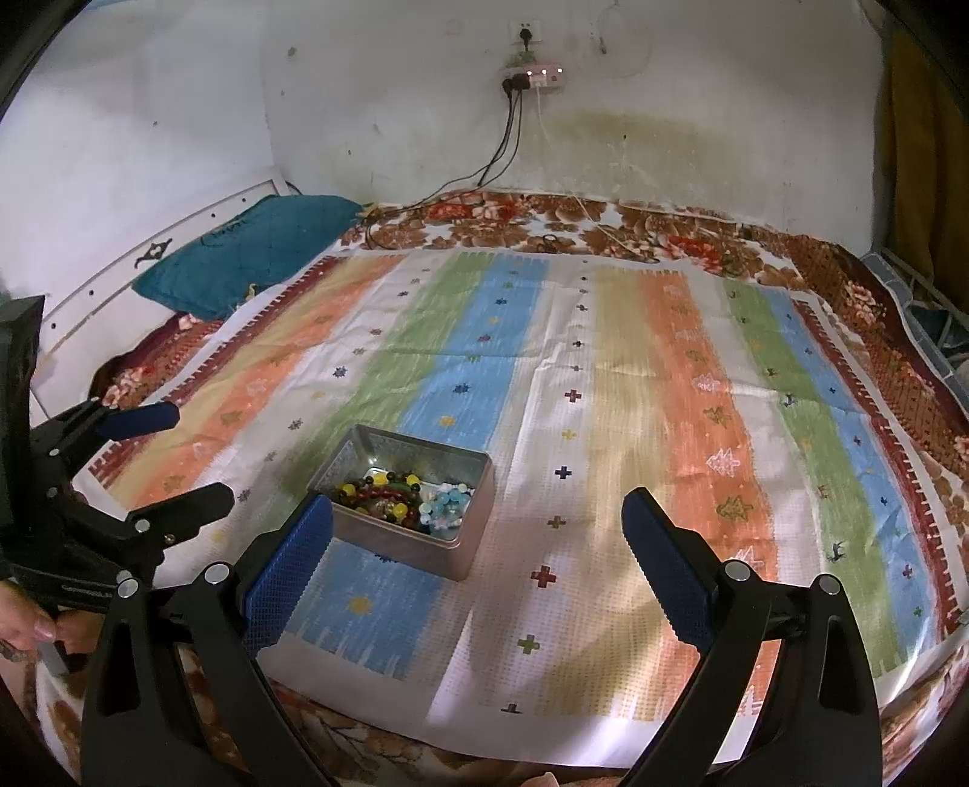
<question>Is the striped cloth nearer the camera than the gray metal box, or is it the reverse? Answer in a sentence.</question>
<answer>The gray metal box is closer.</answer>
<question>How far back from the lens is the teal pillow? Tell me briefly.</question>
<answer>Depth: 27.8 inches.</answer>
